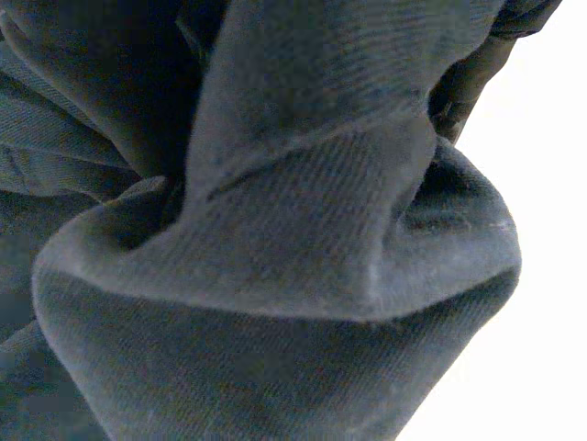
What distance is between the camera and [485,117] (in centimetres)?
57.3

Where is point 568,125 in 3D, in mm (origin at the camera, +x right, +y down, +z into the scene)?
(430, -143, 554)

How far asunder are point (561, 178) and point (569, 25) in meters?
0.28

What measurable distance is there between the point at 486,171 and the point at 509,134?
7.4 centimetres

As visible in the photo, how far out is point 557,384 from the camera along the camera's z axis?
462 millimetres

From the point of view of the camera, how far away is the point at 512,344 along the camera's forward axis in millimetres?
480

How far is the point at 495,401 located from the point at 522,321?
111 millimetres

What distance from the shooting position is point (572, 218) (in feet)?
1.69

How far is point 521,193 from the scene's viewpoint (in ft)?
1.75

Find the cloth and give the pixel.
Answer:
(303,258)

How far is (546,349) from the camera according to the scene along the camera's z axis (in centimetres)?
47.4

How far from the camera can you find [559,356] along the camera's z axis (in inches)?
18.52

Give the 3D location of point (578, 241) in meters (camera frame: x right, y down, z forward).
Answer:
(0.407, 0.033, 0.506)

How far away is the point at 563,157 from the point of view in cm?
54.1

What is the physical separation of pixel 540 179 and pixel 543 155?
40 mm
